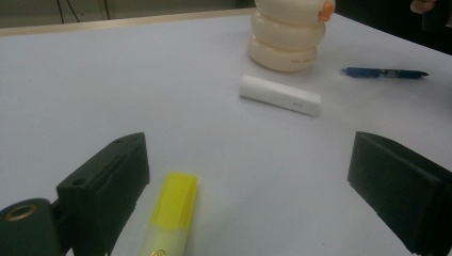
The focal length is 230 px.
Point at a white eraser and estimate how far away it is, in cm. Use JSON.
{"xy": [300, 100], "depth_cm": 25.0}
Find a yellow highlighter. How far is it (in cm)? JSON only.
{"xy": [166, 233], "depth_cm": 13.4}
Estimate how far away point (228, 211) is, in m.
0.163
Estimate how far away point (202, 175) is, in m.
0.184
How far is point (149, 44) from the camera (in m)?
0.344
